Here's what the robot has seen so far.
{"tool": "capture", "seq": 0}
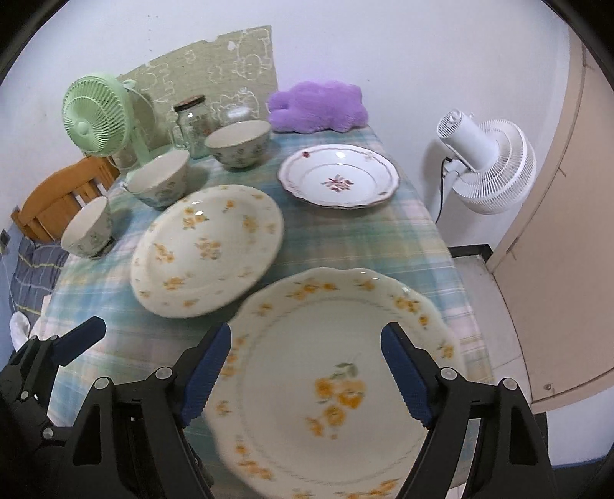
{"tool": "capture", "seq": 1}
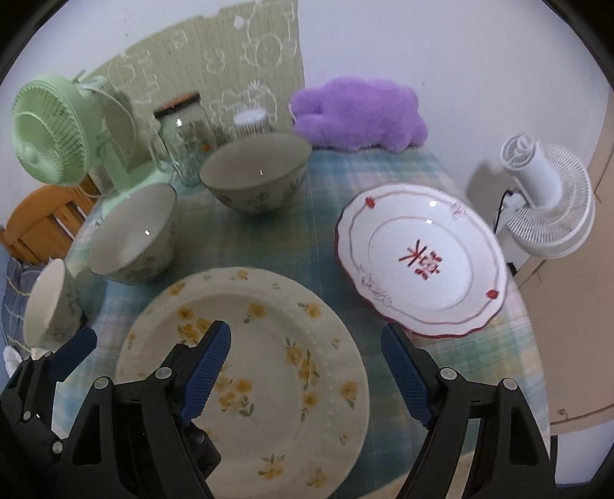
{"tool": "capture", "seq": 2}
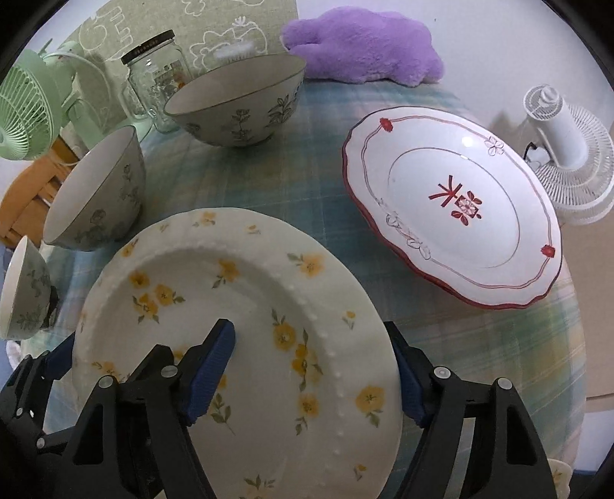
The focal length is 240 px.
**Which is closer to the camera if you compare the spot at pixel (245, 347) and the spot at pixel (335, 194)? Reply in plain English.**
I'd say the spot at pixel (245, 347).

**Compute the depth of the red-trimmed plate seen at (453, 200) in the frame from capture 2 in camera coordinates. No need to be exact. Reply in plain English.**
It's roughly 14 centimetres from the lens.

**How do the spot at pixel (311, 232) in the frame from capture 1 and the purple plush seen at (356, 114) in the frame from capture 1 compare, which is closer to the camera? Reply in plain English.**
The spot at pixel (311, 232) in the frame from capture 1 is closer.

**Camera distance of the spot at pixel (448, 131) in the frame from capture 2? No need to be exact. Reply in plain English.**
About 16 centimetres from the camera.

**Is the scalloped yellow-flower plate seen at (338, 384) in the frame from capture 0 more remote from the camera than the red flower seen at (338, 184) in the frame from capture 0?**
no

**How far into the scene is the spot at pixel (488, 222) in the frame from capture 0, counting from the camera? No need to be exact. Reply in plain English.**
Maybe 88 centimetres.

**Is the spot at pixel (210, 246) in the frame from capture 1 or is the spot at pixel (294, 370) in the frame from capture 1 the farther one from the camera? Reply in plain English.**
That would be the spot at pixel (210, 246) in the frame from capture 1.

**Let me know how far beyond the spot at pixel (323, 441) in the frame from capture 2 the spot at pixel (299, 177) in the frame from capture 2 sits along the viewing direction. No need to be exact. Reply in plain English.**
10 centimetres farther.

